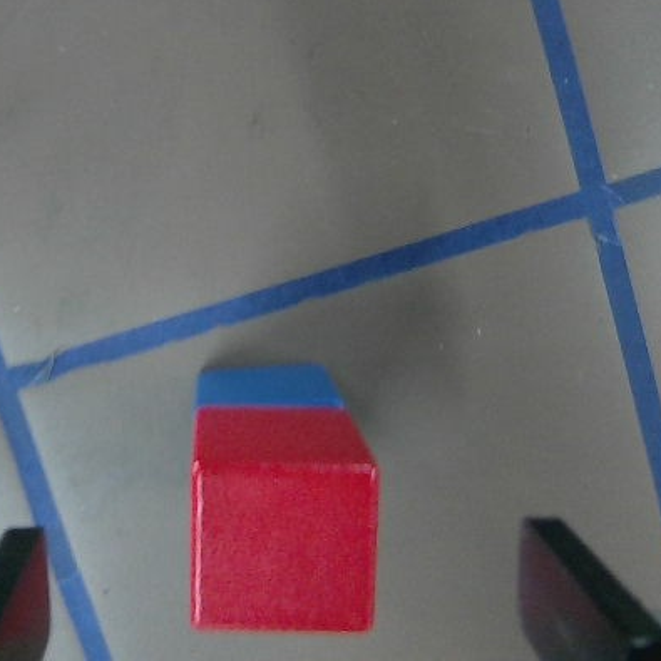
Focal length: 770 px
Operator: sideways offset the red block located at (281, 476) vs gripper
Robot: Measured left/right from the fingertips, the red block located at (281, 476) sits 0.3 cm to the right.
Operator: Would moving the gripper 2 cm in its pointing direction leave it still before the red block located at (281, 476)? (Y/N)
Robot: Y
